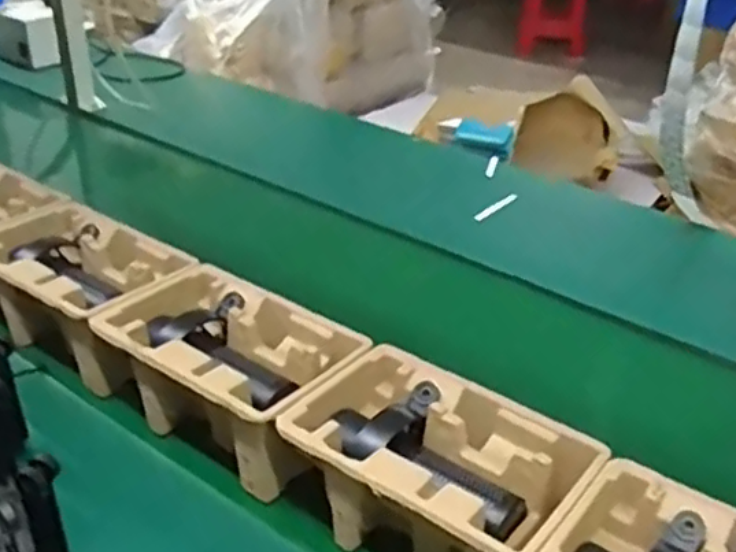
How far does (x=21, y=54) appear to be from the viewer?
5.831ft

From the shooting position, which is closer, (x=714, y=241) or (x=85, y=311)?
(x=85, y=311)

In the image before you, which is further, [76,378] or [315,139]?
[315,139]

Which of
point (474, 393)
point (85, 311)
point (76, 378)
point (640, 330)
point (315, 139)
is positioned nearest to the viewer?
point (474, 393)

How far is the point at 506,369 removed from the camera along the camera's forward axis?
1.172 m

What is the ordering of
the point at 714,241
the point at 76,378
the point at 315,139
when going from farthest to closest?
1. the point at 315,139
2. the point at 714,241
3. the point at 76,378

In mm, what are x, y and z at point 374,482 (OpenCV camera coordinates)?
(5, 149, 580)

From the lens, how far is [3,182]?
1033mm

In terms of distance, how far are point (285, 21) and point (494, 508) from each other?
1451mm

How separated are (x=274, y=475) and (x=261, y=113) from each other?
103.9 cm

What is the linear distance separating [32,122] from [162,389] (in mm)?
1380

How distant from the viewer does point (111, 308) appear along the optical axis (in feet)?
2.528

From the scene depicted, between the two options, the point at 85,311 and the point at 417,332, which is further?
the point at 417,332

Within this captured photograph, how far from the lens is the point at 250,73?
186.3cm

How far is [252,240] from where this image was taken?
1.774 m

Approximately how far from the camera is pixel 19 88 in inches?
70.41

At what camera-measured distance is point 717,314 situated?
3.250 feet

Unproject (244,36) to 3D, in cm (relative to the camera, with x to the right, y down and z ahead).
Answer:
(-26.7, -52.1, 178.2)

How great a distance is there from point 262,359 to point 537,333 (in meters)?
0.495

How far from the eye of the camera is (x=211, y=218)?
5.994ft

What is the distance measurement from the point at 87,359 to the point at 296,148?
0.893 meters

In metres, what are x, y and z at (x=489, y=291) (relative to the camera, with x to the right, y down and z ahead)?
(0.174, 0.022, 1.147)

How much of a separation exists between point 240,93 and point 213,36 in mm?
188
